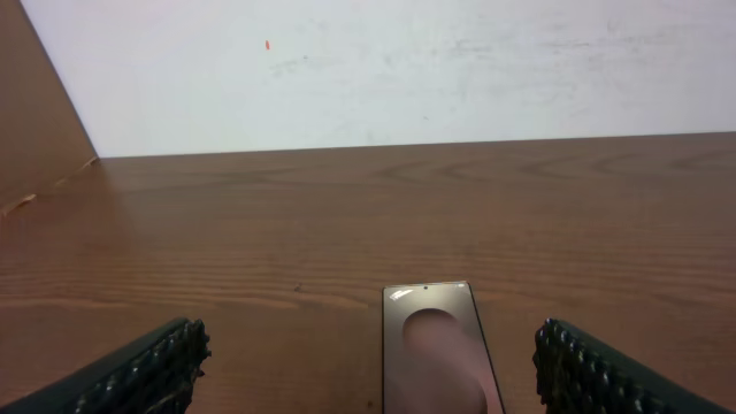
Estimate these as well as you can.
depth to the spot at pixel (263, 345) = 294 mm
depth to the spot at pixel (696, 162) = 483 mm
depth to the spot at pixel (380, 377) = 264 mm
depth to the spot at pixel (165, 185) = 546 mm
depth to the spot at pixel (335, 175) = 529 mm
depth to the spot at pixel (488, 78) = 553 mm
the spot at pixel (105, 22) z-depth = 539 mm
estimated 3D distance, the spot at pixel (335, 175) to the spot at pixel (263, 345) = 283 mm
